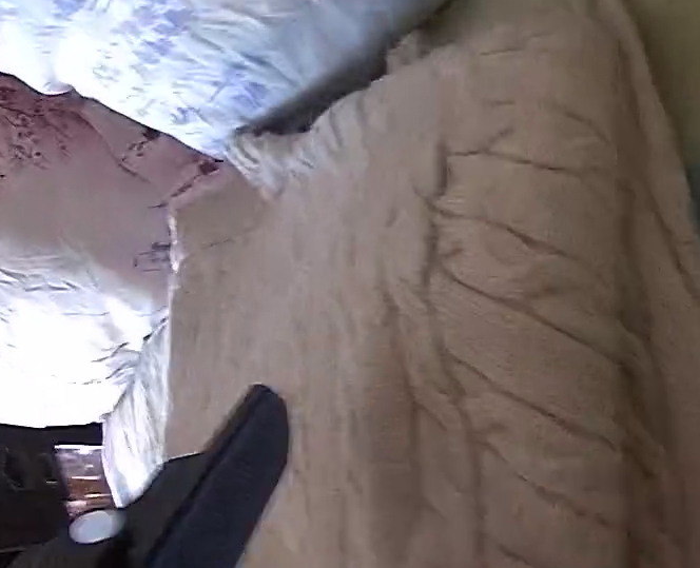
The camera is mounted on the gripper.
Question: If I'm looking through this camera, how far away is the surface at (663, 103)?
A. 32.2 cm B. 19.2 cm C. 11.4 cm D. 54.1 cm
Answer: C

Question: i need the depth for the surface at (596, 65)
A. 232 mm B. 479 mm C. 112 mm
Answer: C

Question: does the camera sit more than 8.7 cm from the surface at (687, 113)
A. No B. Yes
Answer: B

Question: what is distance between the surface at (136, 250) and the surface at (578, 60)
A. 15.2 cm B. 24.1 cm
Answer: B

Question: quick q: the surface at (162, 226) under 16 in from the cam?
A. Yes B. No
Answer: A

